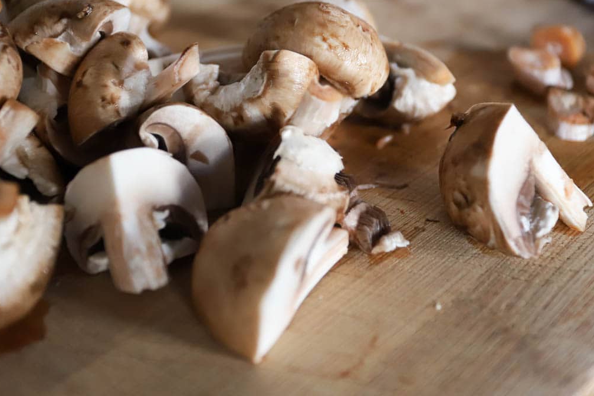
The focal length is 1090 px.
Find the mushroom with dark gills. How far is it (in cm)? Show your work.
Location: (506, 181)
Edge pixels: (455, 115), (547, 239)
Span in pixels = sqrt((547 - 455)^2 + (239 - 115)^2) = 154 px
Physical span ≈ 3.9 cm
Distance = focal length * physical span / span in pixels = 1090 * 3.9 / 154 = 27.6 cm
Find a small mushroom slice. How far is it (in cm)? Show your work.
Location: (263, 270)
Edge pixels: (212, 333), (314, 202)
Span in pixels = sqrt((314 - 212)^2 + (333 - 202)^2) = 166 px
Physical span ≈ 3.7 cm
Distance = focal length * physical span / span in pixels = 1090 * 3.7 / 166 = 24.3 cm
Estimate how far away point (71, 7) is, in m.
0.291
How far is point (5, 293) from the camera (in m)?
0.244
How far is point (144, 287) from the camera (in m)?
0.260
